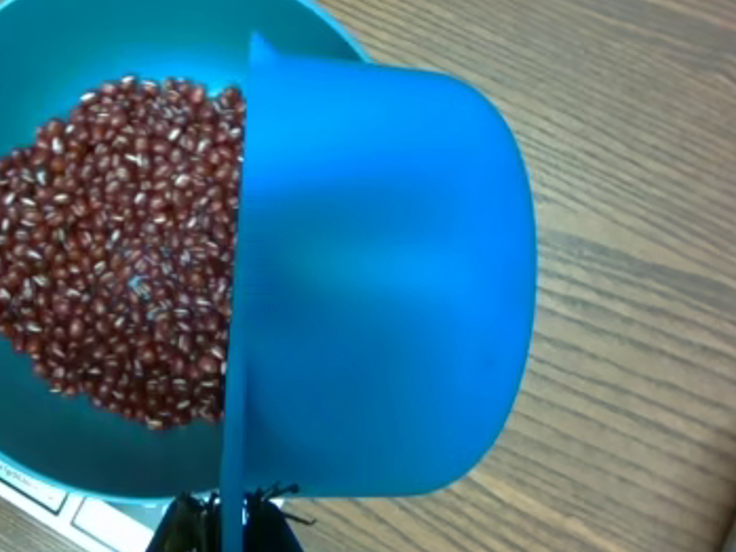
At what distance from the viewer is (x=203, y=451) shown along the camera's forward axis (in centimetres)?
22.3

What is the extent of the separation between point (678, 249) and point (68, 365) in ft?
0.842

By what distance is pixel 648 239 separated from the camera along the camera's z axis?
0.320 meters

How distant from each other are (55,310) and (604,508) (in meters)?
0.240

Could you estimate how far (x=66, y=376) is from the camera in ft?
0.735

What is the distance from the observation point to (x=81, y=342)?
0.232 metres

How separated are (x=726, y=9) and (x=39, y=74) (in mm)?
291

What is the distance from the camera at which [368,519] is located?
0.984ft

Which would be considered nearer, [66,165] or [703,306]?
[66,165]

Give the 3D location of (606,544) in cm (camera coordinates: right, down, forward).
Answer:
(9.8, 11.4, 31.0)

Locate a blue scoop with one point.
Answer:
[384, 287]

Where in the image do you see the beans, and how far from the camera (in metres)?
(114, 245), 0.240 metres

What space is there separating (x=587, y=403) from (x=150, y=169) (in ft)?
0.680

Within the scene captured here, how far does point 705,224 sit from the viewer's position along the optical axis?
1.058ft

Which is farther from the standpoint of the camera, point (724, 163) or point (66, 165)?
point (724, 163)

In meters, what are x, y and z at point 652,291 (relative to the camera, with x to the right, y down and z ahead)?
(0.119, 0.007, 0.318)

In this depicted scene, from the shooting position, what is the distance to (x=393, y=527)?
301mm

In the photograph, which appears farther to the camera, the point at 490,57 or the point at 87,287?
the point at 490,57

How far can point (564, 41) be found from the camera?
32.1 centimetres
